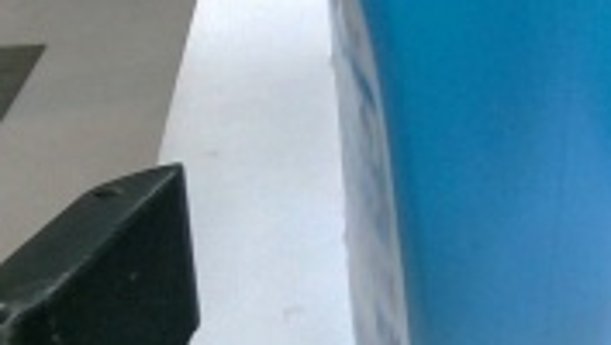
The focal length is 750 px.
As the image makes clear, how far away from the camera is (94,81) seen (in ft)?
4.912

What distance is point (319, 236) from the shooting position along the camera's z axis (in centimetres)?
28.7

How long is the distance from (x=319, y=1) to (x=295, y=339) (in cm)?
22.3

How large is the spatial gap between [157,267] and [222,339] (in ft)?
0.562

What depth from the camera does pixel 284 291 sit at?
0.885 ft

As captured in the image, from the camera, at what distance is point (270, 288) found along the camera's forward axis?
27.2cm

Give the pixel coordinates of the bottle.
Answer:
(505, 94)

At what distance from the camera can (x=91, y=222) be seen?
8.8 cm

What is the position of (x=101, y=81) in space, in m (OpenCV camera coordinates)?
(-0.378, -0.174, 1.494)

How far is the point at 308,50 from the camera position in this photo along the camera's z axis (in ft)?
1.261

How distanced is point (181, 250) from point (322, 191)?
20.6 centimetres

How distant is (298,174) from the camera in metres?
0.316

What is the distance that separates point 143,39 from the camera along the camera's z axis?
5.223ft

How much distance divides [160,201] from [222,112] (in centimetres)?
26.2

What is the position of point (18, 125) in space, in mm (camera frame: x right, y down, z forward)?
(-498, -83, 1417)
